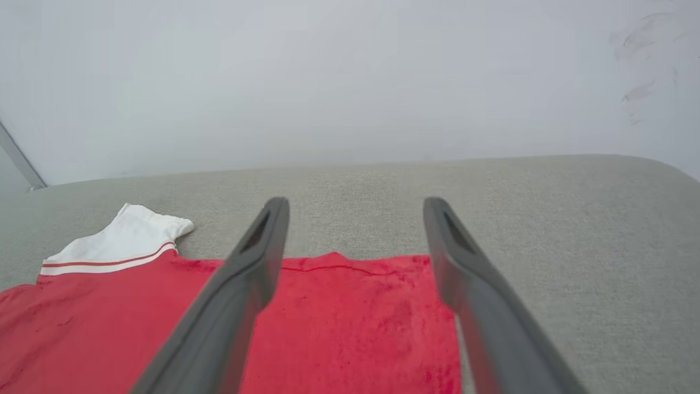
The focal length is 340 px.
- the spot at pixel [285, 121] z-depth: 26.7 inches.
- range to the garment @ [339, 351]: 10.0 inches.
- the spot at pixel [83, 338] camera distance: 11.6 inches.
